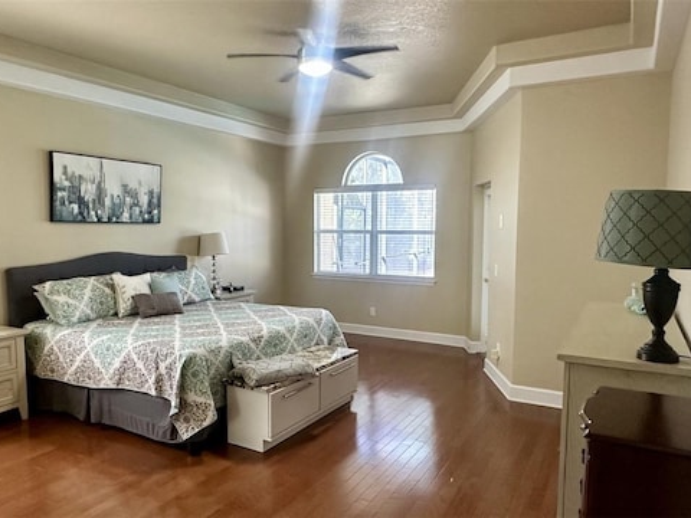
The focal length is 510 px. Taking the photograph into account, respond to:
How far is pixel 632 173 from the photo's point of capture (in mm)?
4044

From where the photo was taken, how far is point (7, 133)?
4.08 meters

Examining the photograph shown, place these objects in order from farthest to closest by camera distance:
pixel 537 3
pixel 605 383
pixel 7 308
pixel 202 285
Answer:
pixel 202 285 > pixel 7 308 > pixel 537 3 > pixel 605 383

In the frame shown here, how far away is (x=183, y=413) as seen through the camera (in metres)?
3.24

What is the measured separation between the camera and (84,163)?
15.3ft

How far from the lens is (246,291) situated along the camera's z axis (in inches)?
247

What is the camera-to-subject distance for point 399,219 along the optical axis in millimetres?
6820

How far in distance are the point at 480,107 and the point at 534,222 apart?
159 cm

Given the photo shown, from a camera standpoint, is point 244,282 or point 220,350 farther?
point 244,282

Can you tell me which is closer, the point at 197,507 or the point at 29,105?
the point at 197,507

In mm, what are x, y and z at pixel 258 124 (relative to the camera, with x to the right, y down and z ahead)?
(-1142, -1761, 6697)

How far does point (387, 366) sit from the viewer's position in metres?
5.51

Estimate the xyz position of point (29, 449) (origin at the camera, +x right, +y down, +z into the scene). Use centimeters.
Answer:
(-209, 126, 336)

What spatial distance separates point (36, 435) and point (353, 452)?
2241 mm

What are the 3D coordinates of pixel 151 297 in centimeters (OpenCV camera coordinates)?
(-172, 34, 453)

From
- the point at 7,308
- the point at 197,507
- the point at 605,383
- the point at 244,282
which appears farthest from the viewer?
the point at 244,282

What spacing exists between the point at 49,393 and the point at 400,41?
3.87 m

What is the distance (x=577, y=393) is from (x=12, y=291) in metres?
4.12

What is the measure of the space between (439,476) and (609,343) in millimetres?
1347

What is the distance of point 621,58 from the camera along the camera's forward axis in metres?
3.92

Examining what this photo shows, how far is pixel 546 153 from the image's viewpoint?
4272 mm

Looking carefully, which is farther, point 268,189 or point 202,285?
point 268,189

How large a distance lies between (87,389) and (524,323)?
11.5 ft
